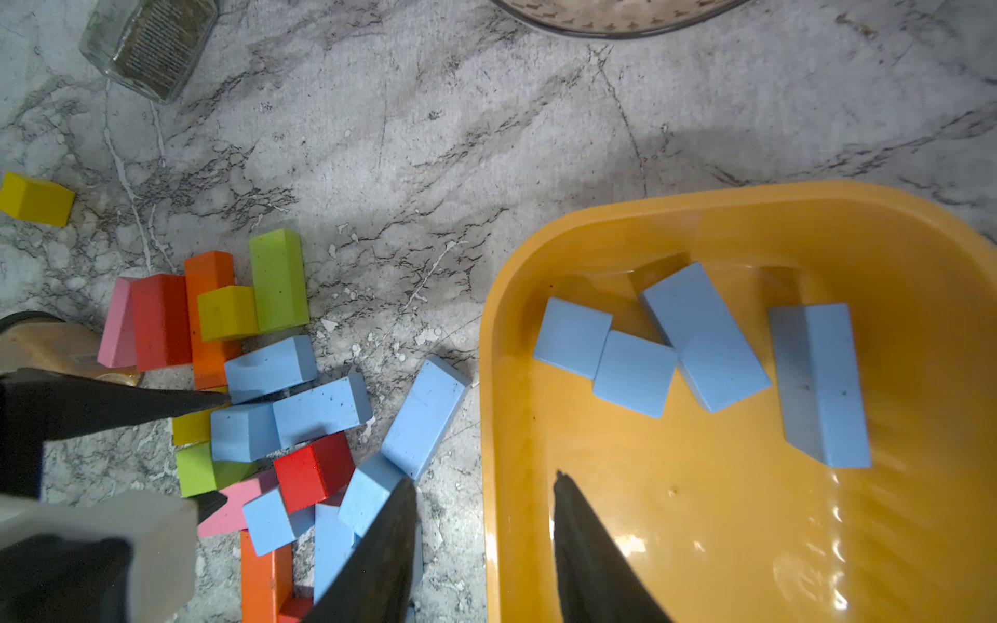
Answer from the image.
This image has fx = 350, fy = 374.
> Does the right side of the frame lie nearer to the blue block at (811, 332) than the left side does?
Yes.
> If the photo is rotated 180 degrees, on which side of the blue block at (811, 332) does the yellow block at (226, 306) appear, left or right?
Right.
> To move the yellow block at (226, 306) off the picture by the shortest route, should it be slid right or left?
Left.
